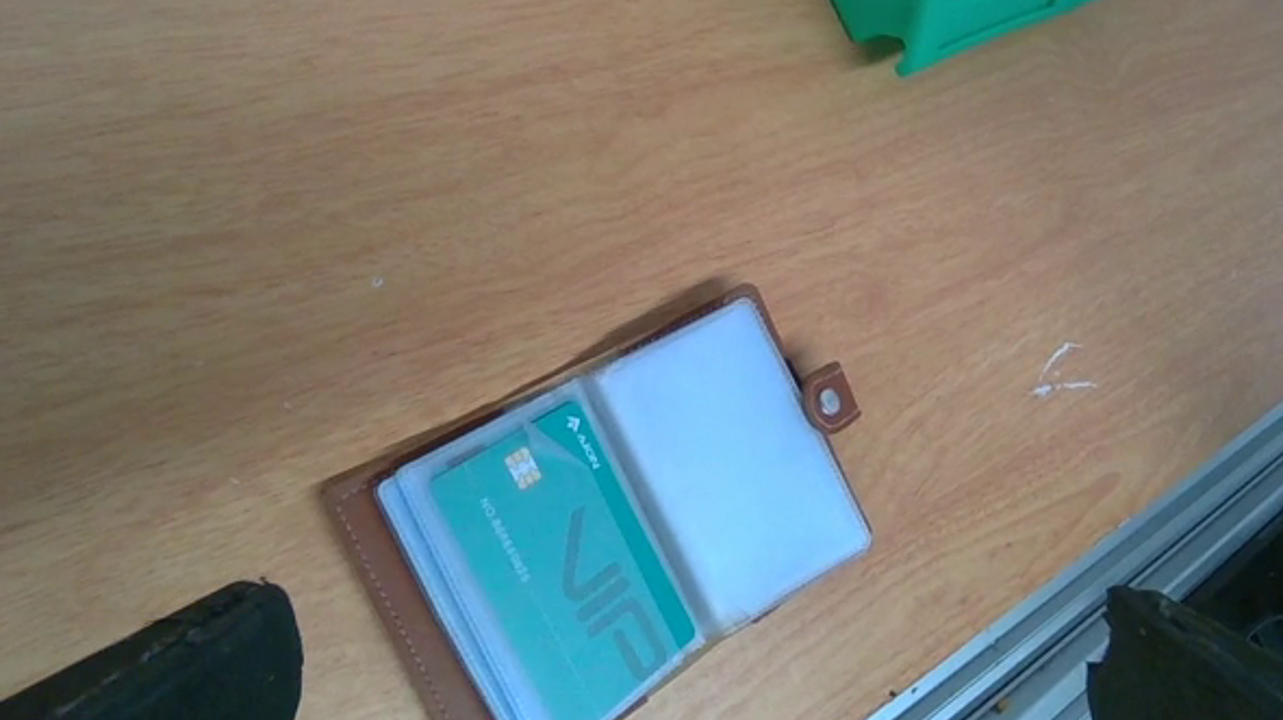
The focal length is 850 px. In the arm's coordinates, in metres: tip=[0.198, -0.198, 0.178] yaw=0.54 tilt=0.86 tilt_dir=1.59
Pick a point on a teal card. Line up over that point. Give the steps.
Teal card: pixel (576, 584)
Where the gripper would land: (399, 586)
Gap right in the image ≈ 0.050 m
Gap up in the image ≈ 0.002 m
Image right, in the arm's axes = (cos(yaw), sin(yaw)) = (cos(0.54), sin(0.54)) = (0.858, 0.514)
Image up, in the arm's axes = (-sin(yaw), cos(yaw)) = (-0.514, 0.858)
Move = gap right × image right + gap up × image up = 0.050 × (0.858, 0.514) + 0.002 × (-0.514, 0.858) = (0.042, 0.027) m
Target = tip + move = (0.198, -0.198) + (0.042, 0.027) = (0.240, -0.171) m
Distance to move = √(0.042² + 0.027²) = 0.050 m
Lined up before moving (within 0.02 m)? 0.050 ≥ 0.02, so no
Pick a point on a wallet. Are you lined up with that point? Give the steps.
Wallet: pixel (552, 547)
Where the gripper would land: (399, 586)
Gap right in the image ≈ 0.042 m
Gap up in the image ≈ 0.011 m
Image right, in the arm's axes = (cos(yaw), sin(yaw)) = (cos(0.54), sin(0.54)) = (0.858, 0.514)
Image up, in the arm's axes = (-sin(yaw), cos(yaw)) = (-0.514, 0.858)
Move = gap right × image right + gap up × image up = 0.042 × (0.858, 0.514) + 0.011 × (-0.514, 0.858) = (0.030, 0.031) m
Target = tip + move = (0.198, -0.198) + (0.030, 0.031) = (0.228, -0.167) m
Distance to move = √(0.030² + 0.031²) = 0.043 m
Lined up (within 0.02 m)? 0.043 ≥ 0.02, so no
